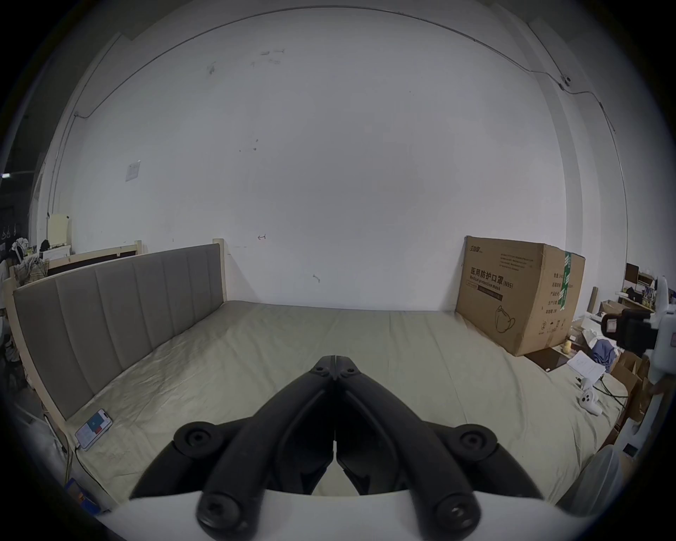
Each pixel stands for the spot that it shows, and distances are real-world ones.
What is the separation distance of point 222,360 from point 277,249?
0.71m

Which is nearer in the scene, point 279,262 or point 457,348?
point 457,348

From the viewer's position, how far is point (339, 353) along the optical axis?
69.5cm

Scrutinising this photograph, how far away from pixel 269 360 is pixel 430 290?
1011 millimetres

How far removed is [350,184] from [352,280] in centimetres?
55.6

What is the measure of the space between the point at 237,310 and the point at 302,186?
2.574ft

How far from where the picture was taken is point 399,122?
973 mm

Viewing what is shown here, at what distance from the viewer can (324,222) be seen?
1.10 metres

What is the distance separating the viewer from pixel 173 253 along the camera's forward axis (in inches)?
25.99

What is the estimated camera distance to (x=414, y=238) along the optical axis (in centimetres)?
112.0

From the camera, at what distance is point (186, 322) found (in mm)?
731

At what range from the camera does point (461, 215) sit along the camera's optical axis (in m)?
1.09

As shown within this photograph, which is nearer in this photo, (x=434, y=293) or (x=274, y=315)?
(x=274, y=315)

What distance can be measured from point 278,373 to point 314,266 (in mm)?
689

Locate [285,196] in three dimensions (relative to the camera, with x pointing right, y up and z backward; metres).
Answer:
(-0.301, 0.430, -1.069)

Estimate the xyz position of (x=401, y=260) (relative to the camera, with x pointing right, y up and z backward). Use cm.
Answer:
(37.1, 6.6, -114.5)

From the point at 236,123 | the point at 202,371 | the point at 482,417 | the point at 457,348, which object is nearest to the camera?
the point at 482,417

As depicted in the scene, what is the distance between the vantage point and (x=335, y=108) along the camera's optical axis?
0.96 m

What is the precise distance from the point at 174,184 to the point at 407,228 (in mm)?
1609

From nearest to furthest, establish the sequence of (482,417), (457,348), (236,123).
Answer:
(482,417)
(457,348)
(236,123)

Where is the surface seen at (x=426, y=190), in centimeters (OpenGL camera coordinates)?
(52.5, 48.4, -106.2)

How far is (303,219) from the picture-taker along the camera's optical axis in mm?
1096

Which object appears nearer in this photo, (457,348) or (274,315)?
(457,348)
